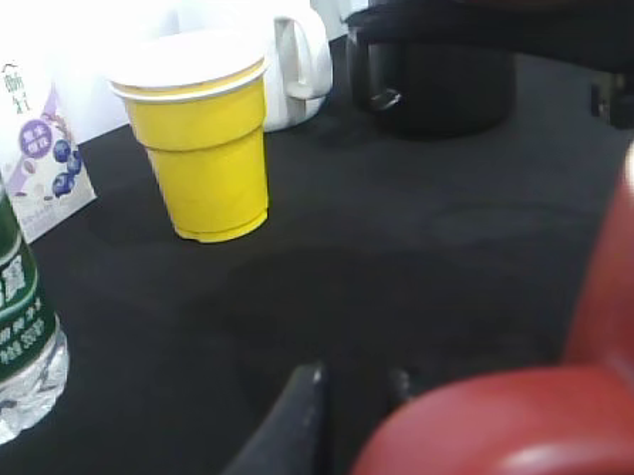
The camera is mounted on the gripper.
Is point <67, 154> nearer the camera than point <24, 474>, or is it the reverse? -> Point <24, 474>
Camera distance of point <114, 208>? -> 37.5 centimeters
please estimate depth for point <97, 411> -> 24.3 centimeters
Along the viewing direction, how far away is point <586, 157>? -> 35.9 centimeters
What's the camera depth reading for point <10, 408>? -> 23.3 centimeters
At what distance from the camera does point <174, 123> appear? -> 29.9 centimeters
